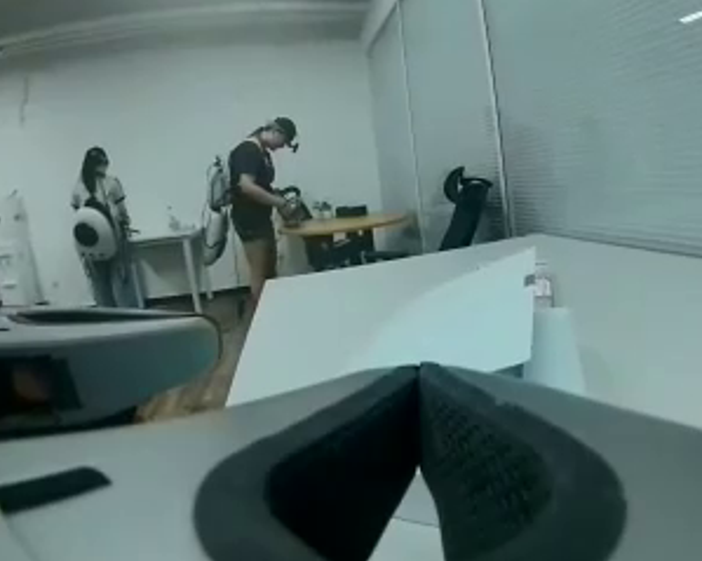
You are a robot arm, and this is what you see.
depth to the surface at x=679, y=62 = 0.5m.
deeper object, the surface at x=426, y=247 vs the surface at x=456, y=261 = The surface at x=426, y=247.
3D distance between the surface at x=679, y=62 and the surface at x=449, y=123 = 1.3m.
